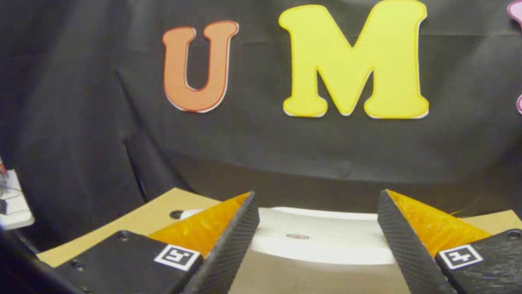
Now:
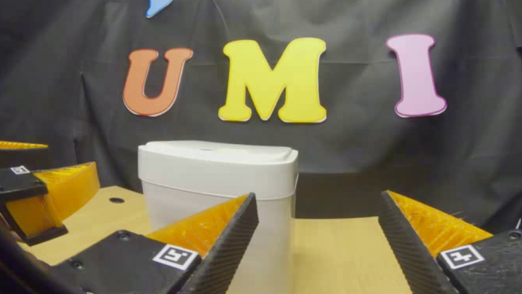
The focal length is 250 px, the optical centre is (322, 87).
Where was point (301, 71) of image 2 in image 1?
[394, 47]
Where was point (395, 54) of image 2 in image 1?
[519, 26]
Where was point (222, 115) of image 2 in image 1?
[289, 109]
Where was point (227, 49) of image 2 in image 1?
[284, 19]
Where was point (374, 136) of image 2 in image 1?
[489, 138]
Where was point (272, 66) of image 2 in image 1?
[352, 40]
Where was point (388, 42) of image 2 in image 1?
[510, 9]
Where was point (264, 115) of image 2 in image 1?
[345, 108]
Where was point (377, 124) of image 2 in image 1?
[493, 123]
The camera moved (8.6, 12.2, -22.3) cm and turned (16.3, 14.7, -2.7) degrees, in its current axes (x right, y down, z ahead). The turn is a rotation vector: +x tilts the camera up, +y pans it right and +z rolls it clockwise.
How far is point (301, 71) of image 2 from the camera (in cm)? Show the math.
In image 1: (394, 47)
Lens distortion: too large to triangulate
Estimated depth: about 78.3 cm
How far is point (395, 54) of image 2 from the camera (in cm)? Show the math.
In image 1: (519, 26)
Lens distortion: too large to triangulate
Estimated depth: about 76.6 cm
